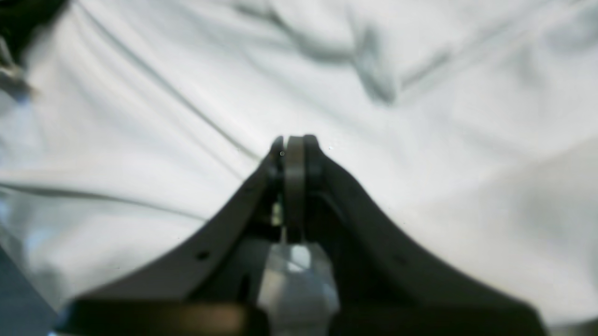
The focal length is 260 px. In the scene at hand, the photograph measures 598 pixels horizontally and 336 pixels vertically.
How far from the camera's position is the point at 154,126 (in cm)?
21.3

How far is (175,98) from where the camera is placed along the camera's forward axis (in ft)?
0.679

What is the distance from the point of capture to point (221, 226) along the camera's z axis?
0.228ft

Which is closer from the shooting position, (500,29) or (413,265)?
(413,265)

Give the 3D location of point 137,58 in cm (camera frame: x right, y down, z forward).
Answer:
(-14.1, -9.5, 22.0)

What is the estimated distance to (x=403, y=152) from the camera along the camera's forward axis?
5.86 inches

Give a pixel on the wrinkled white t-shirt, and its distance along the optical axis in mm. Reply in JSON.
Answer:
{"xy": [419, 153], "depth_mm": 146}

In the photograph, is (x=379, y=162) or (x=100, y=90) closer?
(x=379, y=162)

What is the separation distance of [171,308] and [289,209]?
0.198 ft

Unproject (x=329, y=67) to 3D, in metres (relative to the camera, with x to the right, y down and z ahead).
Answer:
(0.019, -0.064, 0.164)

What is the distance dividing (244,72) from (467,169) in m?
0.156

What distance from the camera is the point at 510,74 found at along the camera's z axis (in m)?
0.130

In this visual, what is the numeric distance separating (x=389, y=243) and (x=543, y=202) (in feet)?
0.386

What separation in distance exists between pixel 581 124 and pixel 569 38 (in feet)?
0.138

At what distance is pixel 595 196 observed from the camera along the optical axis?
119mm

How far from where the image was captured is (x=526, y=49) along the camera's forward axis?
127mm

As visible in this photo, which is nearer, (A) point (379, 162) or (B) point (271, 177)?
(B) point (271, 177)

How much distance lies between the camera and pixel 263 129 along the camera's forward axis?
0.181m
